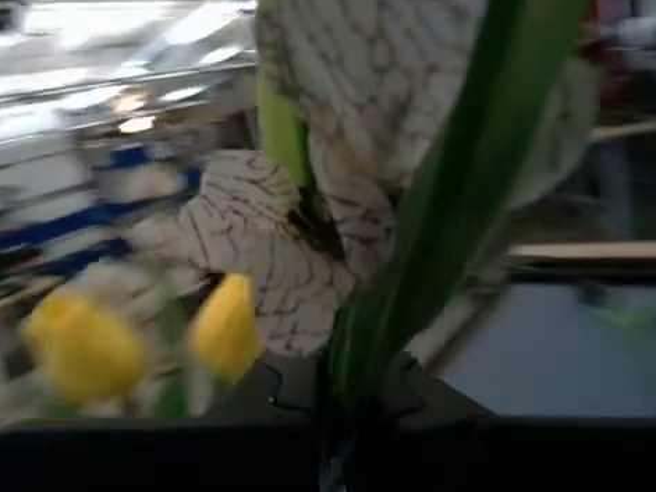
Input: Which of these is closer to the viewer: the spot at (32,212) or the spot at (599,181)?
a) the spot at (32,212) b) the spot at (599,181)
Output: b
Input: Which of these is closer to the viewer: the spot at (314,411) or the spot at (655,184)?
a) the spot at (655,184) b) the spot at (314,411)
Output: b
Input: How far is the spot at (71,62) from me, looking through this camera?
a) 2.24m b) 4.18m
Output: b
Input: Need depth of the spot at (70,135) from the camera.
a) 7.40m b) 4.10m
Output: b
